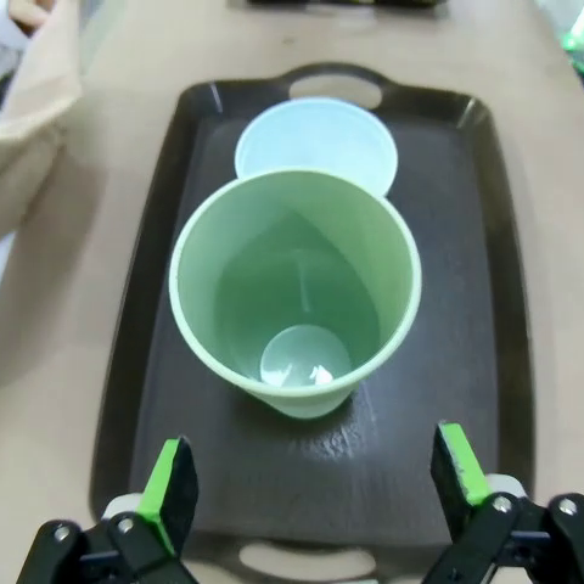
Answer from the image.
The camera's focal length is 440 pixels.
**camera to the green cup distance pls**
It's about 23.3 cm away.

**Does the green cup measure less than 4.4 cm from side to side? True or false?**
False.

**What's the as-the-crow-flies distance from the light blue bowl seen at (325, 134) to the green cup seen at (296, 267)?**
About 13.7 cm, straight-line.

**Checking: how far is the light blue bowl from my camera right now?**
Roughly 31.6 cm.

